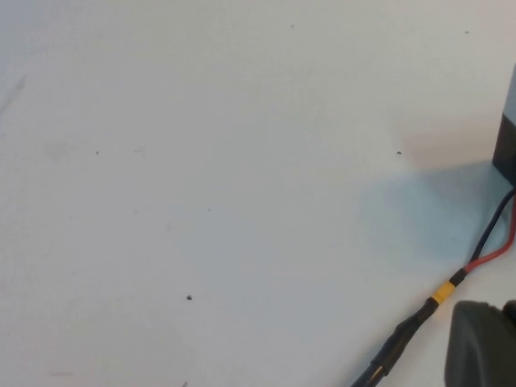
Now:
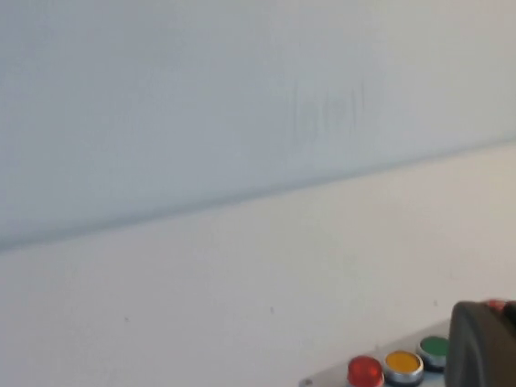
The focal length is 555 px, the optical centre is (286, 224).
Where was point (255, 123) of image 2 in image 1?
out of view
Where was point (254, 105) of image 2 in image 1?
out of view
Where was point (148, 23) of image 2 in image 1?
out of view
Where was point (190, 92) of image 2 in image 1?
out of view
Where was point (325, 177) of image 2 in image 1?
out of view
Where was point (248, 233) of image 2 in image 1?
out of view
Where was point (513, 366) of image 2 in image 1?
on the gripper
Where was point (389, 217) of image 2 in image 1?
out of view
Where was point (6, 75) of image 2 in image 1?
out of view
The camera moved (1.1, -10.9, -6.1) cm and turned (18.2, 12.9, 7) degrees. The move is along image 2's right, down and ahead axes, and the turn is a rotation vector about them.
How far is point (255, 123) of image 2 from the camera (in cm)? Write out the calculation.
Same point in image 1: out of view, so can't triangulate
Depth by eye ≈ 71.0 cm
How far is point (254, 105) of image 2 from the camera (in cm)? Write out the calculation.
Same point in image 1: out of view, so can't triangulate
Depth by eye ≈ 70.0 cm
